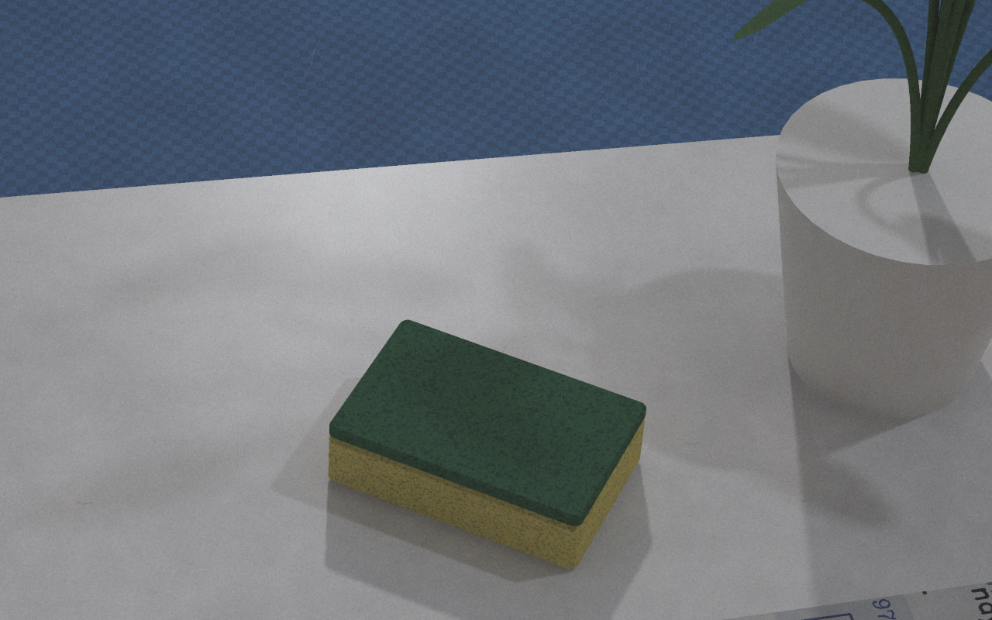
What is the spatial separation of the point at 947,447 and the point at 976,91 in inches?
48.84

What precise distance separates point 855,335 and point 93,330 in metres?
0.309

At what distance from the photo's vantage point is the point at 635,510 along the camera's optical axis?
1.166 metres

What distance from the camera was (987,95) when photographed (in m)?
2.399

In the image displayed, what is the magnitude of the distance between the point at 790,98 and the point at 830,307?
1.227m

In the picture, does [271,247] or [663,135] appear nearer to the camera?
[271,247]

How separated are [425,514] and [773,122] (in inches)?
49.19

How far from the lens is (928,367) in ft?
3.886

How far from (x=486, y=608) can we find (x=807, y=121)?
0.770 ft

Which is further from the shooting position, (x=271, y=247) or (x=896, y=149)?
(x=271, y=247)

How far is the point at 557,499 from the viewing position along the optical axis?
3.694ft

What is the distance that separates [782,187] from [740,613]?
166 millimetres

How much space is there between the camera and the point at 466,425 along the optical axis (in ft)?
3.776

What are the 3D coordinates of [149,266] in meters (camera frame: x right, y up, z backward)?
(-0.145, 0.018, -1.251)

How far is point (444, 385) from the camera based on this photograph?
1.166 m

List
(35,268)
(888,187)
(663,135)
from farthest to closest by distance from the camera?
(663,135)
(35,268)
(888,187)

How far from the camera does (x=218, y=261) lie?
1256 millimetres

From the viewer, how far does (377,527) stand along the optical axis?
3.781 ft

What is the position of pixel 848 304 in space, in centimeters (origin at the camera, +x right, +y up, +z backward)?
(13.7, 0.2, -116.2)

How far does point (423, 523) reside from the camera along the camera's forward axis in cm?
115.5

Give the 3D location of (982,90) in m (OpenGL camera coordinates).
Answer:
(0.391, 0.177, -2.403)

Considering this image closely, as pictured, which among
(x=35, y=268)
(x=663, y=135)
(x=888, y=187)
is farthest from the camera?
(x=663, y=135)

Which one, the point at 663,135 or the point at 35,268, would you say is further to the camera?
the point at 663,135
